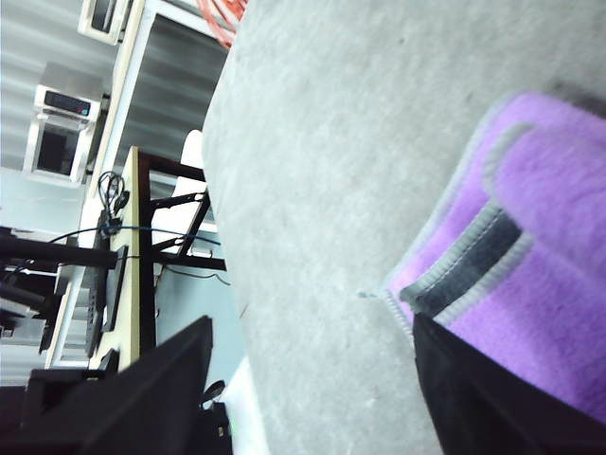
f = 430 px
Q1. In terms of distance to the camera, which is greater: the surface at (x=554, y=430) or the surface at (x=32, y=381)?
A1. surface at (x=32, y=381)

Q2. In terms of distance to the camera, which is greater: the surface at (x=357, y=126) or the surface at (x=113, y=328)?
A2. surface at (x=113, y=328)

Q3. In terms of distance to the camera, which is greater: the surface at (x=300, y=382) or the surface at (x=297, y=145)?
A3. surface at (x=297, y=145)

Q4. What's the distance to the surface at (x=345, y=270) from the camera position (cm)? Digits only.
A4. 24.8

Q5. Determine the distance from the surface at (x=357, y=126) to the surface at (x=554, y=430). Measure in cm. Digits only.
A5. 21.7

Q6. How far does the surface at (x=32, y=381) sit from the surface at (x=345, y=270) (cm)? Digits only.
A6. 22.0

